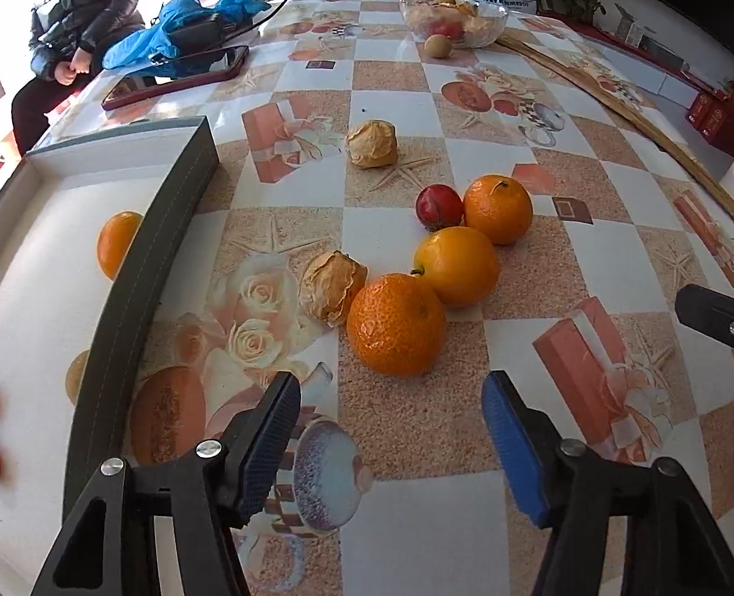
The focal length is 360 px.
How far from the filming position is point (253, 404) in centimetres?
13.1

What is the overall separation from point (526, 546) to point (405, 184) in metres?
0.189

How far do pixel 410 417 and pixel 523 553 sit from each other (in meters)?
0.075

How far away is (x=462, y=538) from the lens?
0.107 m

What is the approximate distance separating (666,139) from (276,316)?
38.0 cm

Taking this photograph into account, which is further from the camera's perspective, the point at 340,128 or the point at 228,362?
the point at 340,128

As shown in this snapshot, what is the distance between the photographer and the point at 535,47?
1.100 feet

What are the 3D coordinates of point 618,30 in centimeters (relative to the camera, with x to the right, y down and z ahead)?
(153.0, -166.7, 129.1)

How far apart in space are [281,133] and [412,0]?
24.9cm

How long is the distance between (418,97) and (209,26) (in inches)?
10.67

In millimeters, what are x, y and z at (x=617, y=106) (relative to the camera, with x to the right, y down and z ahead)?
(253, -196, 255)

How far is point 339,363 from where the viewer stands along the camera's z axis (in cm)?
14.1

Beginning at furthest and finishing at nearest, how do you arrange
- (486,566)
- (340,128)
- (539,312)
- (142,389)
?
(340,128), (539,312), (142,389), (486,566)

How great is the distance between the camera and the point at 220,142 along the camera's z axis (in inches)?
8.38

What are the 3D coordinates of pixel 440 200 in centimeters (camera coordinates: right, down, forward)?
(3.4, -4.6, 16.0)

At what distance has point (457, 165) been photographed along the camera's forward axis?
20.1 cm

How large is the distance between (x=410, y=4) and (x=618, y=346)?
36.4 cm

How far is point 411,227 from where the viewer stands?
0.577ft

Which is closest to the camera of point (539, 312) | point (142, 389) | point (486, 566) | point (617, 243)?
point (486, 566)

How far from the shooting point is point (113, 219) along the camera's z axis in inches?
5.35

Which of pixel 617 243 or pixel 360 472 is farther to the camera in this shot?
pixel 617 243

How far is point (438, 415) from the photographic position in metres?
0.131
